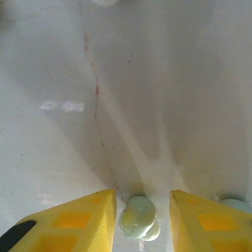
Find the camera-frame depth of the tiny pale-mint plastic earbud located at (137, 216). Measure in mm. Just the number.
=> 86
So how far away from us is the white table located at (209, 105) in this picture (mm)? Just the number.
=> 69
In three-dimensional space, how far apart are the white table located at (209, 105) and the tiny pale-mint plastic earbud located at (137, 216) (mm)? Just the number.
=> 53
